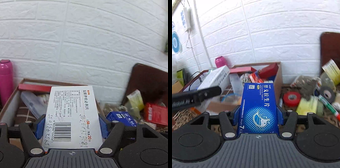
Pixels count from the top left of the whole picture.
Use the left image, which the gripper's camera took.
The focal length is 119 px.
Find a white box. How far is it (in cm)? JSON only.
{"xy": [72, 112], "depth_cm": 13.9}
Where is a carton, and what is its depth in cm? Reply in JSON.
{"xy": [14, 106], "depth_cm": 33.9}
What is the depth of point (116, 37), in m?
0.410
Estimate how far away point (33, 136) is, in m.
0.077
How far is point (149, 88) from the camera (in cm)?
50.7
